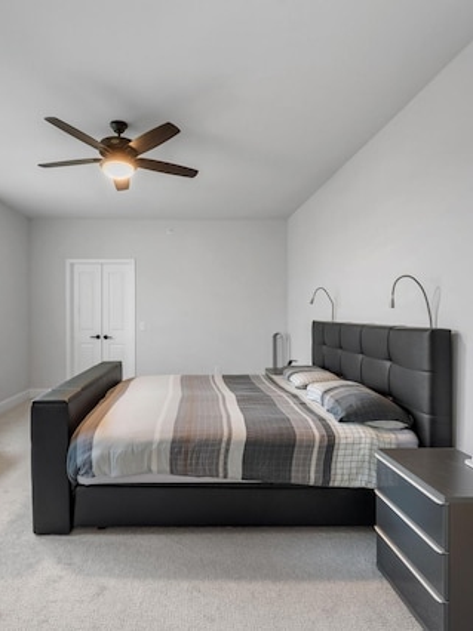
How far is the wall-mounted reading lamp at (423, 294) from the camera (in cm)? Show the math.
Opposite edges: (389, 299), (435, 322)
Actual size ≈ 32.4 cm
Size in the image = √((435 - 389)² + (322 - 299)²) = 51 px
Focal length ≈ 400 px
Depth = focal length · actual size / size in the image = 400 · 32.4 / 51 = 254.1 cm
